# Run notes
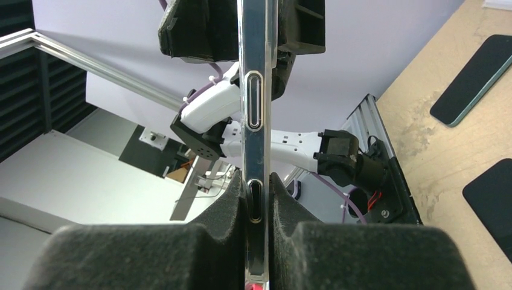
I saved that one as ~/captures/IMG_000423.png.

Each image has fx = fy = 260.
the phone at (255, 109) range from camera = 9.2 cm.
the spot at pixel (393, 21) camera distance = 58.9 cm.
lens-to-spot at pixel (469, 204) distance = 33.7 cm.
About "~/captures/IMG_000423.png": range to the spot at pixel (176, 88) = 79.7 cm.
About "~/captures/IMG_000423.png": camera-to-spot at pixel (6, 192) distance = 268.9 cm.
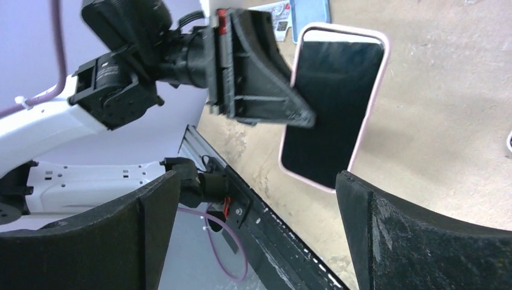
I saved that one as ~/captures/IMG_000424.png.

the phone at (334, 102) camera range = 22.8 cm.
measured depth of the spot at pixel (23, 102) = 29.8 cm.
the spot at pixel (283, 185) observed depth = 46.3 cm.
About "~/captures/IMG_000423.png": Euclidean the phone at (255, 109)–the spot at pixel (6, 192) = 372.6 cm.
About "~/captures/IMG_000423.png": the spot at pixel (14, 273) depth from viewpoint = 250.8 cm.
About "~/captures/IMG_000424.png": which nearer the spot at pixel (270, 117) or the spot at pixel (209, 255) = The spot at pixel (270, 117).
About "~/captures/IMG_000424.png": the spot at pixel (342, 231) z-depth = 36.3 cm.
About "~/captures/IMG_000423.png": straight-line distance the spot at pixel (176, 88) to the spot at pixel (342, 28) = 49.7 cm.
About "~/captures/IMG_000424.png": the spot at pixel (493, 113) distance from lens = 25.5 cm.
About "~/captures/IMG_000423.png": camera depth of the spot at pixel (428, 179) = 42.1 cm.
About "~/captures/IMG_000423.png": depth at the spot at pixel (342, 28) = 61.5 cm.
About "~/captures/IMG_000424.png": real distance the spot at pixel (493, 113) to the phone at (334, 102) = 16.6 cm.
